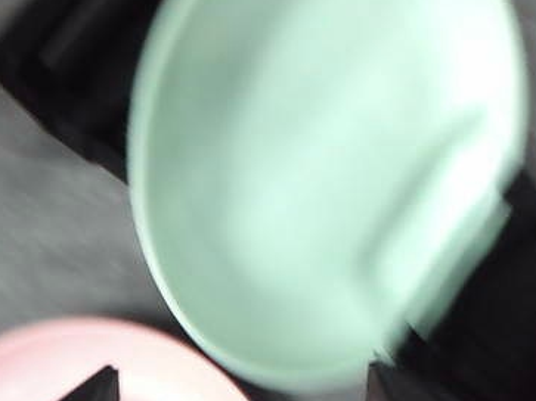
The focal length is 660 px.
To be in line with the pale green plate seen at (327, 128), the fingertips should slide thirty-eight millimetres right.
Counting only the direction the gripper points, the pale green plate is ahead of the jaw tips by one hundred eighty-two millimetres.
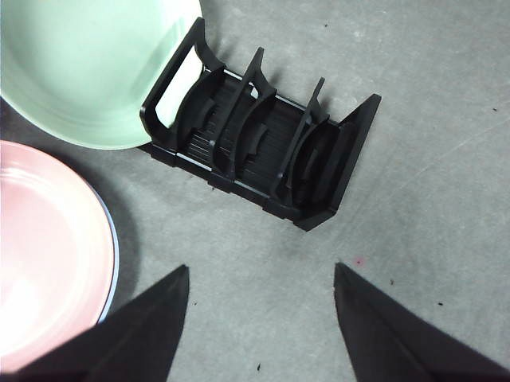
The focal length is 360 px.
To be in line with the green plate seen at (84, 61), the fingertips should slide one hundred forty-four millimetres left.
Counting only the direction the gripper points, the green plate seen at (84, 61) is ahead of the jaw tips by two hundred six millimetres.
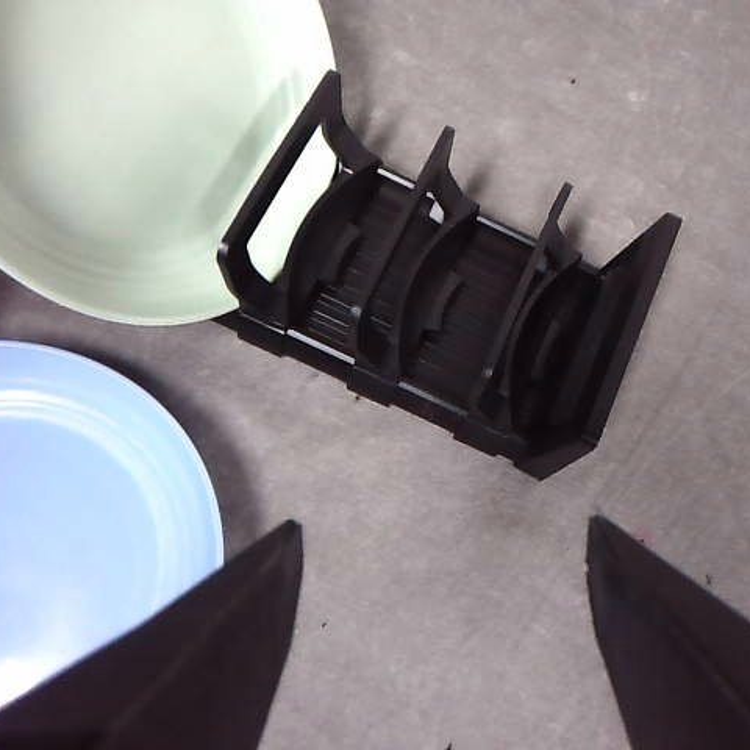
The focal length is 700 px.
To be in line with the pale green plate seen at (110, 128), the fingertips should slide one hundred forty-one millimetres left.
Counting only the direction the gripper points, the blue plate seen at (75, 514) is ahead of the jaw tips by one hundred sixty-one millimetres.
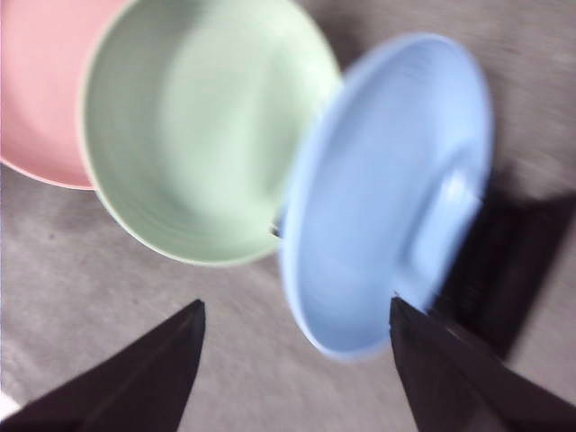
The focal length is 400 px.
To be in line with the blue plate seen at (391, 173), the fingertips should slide sixty-five millimetres right.
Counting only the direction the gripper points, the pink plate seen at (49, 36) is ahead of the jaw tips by two hundred forty-nine millimetres.
